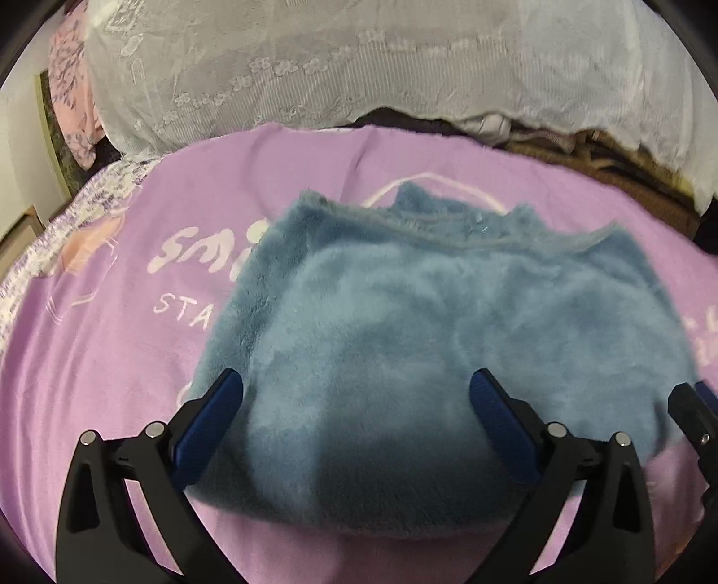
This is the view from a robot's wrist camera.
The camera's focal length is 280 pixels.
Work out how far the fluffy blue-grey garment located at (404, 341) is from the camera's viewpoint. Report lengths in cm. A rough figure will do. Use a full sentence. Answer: The fluffy blue-grey garment located at (404, 341) is at a depth of 13 cm.
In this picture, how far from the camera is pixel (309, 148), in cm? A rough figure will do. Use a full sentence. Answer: In this image, the depth of pixel (309, 148) is roughly 34 cm.
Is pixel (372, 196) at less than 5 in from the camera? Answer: no
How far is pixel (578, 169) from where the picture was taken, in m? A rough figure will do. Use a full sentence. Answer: Along the camera's viewing axis, pixel (578, 169) is 0.37 m out.
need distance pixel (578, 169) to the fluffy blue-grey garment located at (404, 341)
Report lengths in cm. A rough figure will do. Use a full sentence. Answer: The distance separating pixel (578, 169) and the fluffy blue-grey garment located at (404, 341) is roughly 56 cm.
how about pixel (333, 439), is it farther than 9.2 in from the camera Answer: no
